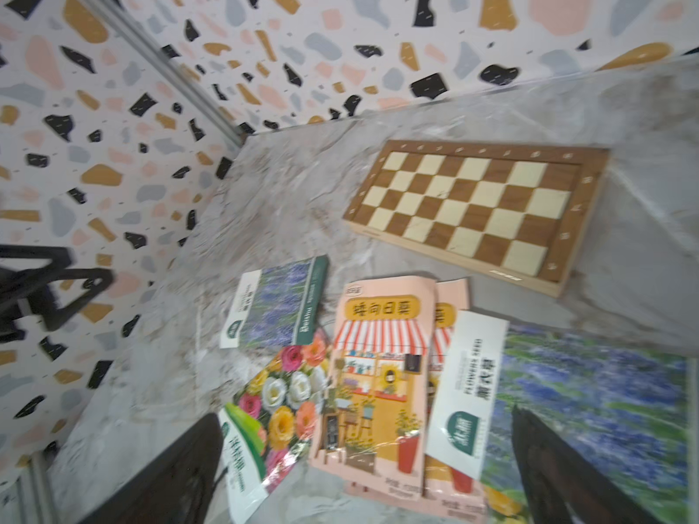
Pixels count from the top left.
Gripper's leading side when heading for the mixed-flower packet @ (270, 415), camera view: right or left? left
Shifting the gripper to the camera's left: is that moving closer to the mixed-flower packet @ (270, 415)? yes
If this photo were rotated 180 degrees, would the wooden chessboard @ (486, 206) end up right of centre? no
